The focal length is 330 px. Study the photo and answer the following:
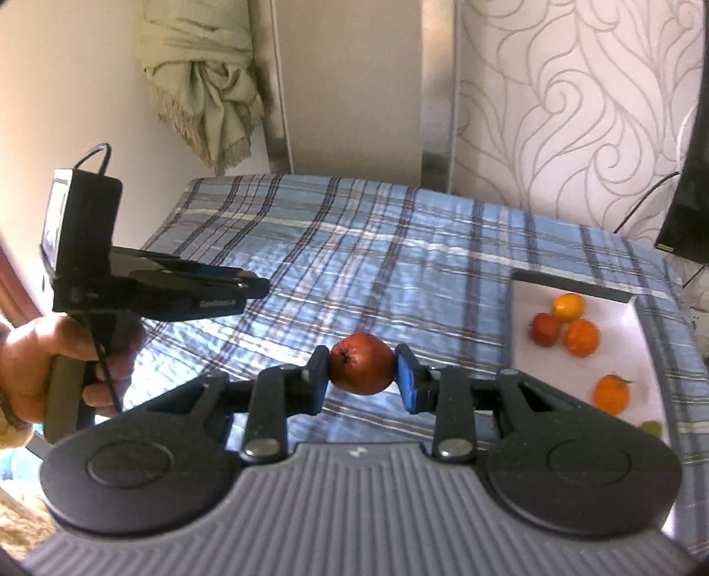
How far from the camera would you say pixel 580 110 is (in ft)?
1.442

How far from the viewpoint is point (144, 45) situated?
392 mm

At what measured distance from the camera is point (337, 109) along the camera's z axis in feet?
1.867

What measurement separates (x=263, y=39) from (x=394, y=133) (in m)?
0.325

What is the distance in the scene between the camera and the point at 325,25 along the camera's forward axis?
18.31 inches

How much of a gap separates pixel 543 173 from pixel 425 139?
242 millimetres

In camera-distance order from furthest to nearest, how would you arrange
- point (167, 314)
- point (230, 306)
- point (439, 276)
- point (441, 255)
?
point (441, 255)
point (439, 276)
point (230, 306)
point (167, 314)

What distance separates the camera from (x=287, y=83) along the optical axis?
0.561 metres

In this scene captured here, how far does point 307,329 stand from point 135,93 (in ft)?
1.853

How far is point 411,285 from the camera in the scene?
0.375 meters

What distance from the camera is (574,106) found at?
1.444ft

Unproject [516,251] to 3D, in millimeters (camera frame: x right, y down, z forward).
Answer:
(217, -29, 420)

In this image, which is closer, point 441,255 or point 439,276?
point 439,276

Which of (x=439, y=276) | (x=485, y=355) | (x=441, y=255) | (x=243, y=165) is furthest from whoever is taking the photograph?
(x=243, y=165)

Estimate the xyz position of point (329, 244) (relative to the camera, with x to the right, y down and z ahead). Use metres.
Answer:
(-0.040, -0.038, 0.443)

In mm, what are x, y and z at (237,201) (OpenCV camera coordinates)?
(-217, -127, 548)

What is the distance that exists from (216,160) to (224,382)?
2.044 feet

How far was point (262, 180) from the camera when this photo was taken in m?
0.552

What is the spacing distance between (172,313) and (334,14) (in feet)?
1.846

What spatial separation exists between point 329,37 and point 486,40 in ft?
0.912

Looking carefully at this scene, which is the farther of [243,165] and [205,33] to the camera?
[243,165]

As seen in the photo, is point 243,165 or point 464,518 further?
point 243,165

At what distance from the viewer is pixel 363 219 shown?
1.588 feet
